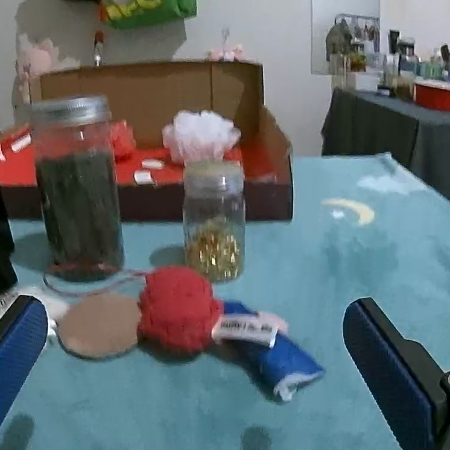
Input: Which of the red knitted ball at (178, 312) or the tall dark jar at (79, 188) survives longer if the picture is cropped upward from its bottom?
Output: the tall dark jar
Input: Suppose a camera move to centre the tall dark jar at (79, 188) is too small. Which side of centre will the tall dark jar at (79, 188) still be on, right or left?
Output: left
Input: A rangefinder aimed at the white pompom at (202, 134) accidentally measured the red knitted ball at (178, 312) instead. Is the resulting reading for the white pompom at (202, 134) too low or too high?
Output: too low
